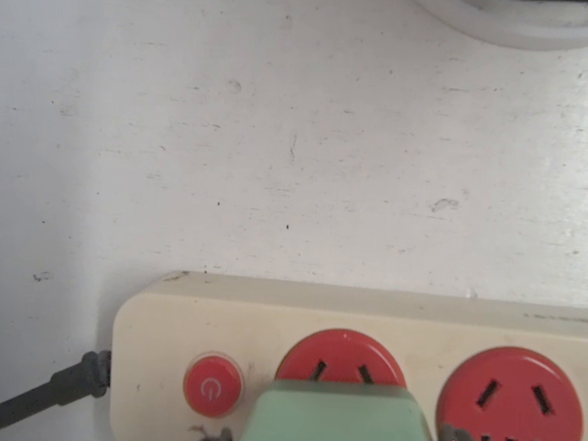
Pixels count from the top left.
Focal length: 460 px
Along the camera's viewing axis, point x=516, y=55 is fourteen centimetres out.
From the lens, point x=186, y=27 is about fourteen centimetres away.
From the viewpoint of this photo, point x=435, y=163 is fourteen centimetres away.
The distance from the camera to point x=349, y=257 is fifteen centimetres.
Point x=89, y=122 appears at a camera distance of fifteen centimetres.
